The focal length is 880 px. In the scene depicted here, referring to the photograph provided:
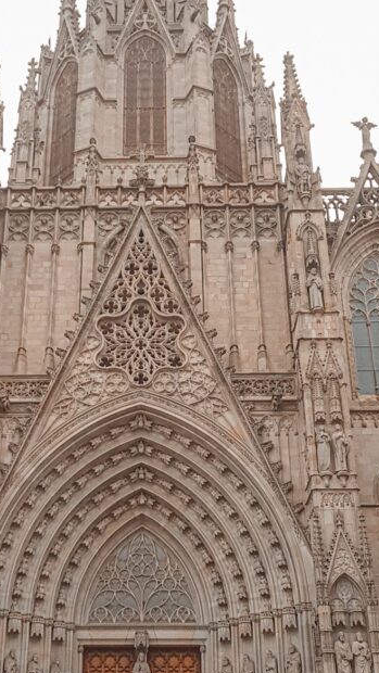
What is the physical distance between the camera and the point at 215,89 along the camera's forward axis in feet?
106

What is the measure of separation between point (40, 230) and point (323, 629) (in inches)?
575

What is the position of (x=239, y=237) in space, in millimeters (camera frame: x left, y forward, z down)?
(-1496, 26651, -2983)

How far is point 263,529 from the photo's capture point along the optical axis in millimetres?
21299

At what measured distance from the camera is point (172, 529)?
2273 centimetres

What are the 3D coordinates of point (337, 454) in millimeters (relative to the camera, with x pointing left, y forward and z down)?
(-3489, 20814, 2792)

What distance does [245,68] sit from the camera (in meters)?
34.2

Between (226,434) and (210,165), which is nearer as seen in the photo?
(226,434)

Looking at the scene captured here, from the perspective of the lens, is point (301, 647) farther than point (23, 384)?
No

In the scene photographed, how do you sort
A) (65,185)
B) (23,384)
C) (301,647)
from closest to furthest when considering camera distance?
(301,647)
(23,384)
(65,185)

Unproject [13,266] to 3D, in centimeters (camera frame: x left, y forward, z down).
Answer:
(526, 2612, -209)

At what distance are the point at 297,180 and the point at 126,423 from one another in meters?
8.92

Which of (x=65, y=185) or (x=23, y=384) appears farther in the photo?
(x=65, y=185)

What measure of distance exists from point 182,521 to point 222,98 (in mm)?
16833

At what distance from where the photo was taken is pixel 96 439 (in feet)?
74.1

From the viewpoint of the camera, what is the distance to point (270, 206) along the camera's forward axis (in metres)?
27.1

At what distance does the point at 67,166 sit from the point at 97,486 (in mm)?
12687

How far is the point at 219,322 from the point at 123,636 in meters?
9.01

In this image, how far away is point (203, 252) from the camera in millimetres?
26206

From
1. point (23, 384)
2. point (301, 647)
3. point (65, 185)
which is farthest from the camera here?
point (65, 185)

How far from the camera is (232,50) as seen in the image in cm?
3416

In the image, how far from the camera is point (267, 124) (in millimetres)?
30882

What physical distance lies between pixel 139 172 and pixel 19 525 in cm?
1174
